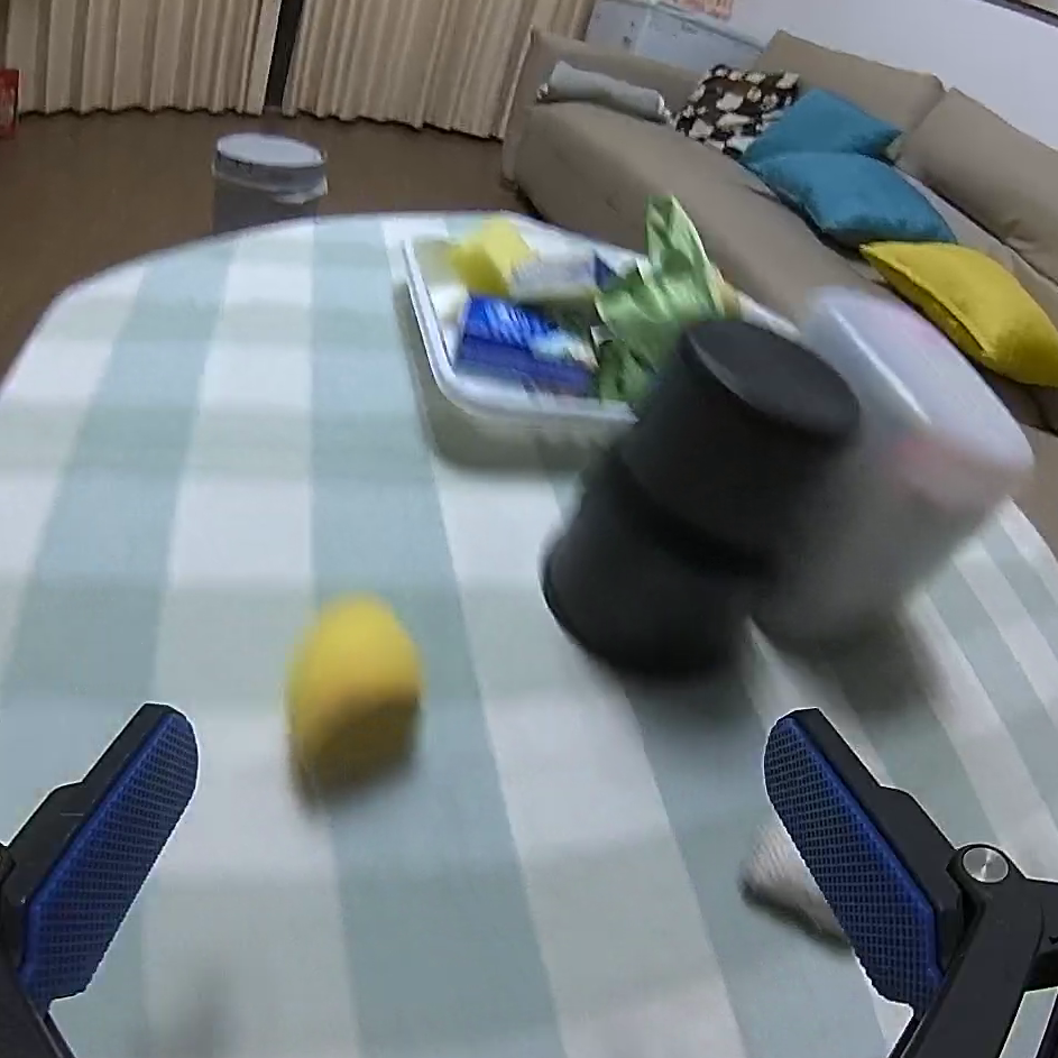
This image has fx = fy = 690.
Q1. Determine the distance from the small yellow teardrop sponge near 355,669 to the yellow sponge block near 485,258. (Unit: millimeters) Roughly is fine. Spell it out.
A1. two hundred seventy-three millimetres

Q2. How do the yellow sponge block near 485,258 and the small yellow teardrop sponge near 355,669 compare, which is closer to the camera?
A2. the small yellow teardrop sponge

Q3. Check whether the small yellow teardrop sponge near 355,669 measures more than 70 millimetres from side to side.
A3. no

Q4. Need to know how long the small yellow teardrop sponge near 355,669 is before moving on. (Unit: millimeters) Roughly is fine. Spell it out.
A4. fifty-three millimetres

